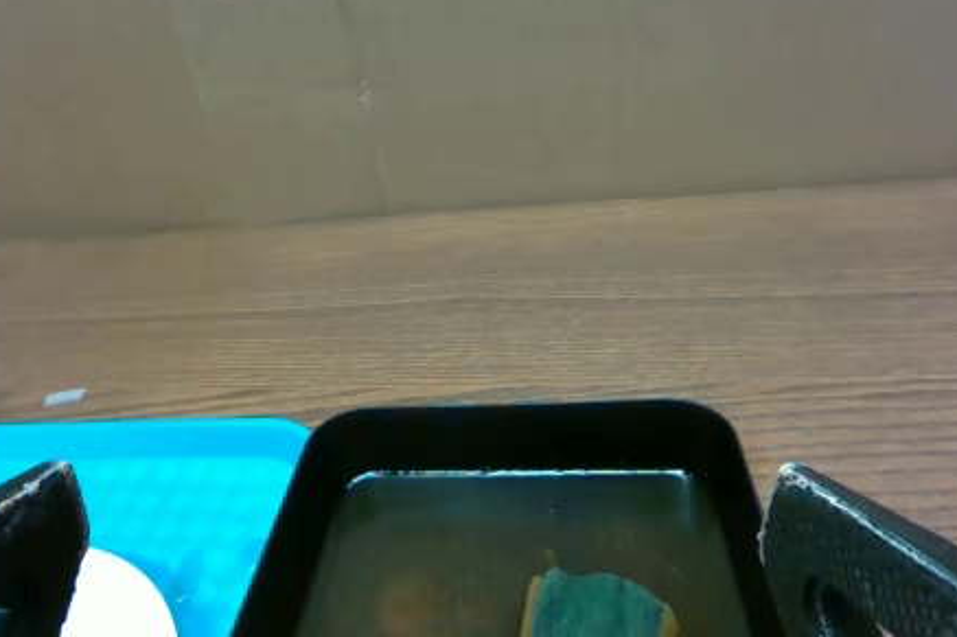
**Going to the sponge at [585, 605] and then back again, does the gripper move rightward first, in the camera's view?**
yes

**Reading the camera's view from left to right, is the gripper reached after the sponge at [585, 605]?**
no

